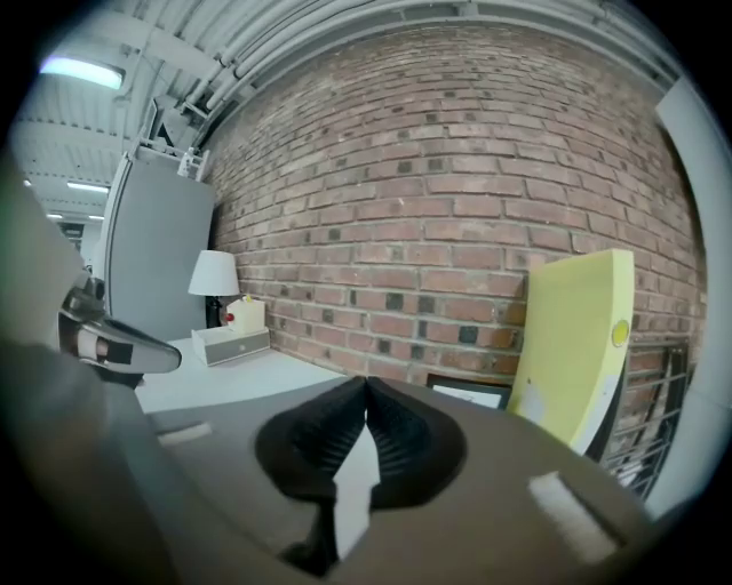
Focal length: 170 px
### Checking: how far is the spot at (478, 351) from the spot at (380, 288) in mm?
277 millimeters

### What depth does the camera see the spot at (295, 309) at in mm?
542 millimeters

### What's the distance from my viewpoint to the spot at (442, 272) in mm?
372 millimeters

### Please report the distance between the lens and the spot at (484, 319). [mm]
338 millimeters

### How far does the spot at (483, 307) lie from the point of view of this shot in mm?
339 millimeters

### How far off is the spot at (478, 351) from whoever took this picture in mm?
343 millimeters

